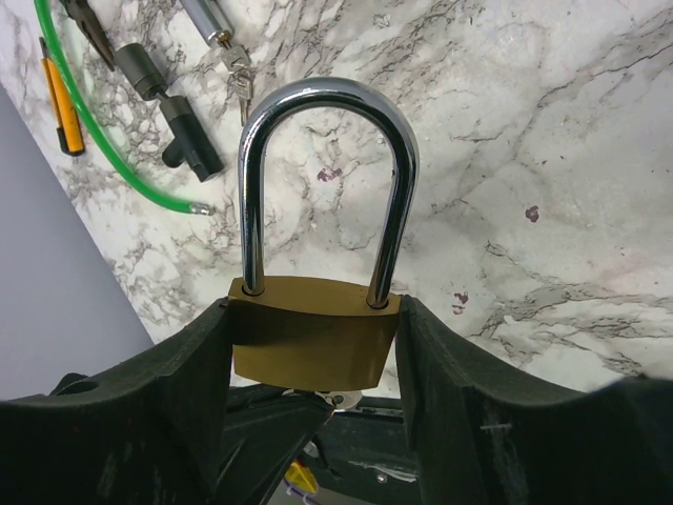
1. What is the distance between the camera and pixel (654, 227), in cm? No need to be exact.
20cm
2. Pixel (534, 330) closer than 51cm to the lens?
yes
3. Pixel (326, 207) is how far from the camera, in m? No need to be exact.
0.33m
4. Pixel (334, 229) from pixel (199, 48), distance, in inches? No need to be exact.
7in
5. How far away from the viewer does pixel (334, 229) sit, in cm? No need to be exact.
33cm
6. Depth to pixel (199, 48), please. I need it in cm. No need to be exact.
34cm
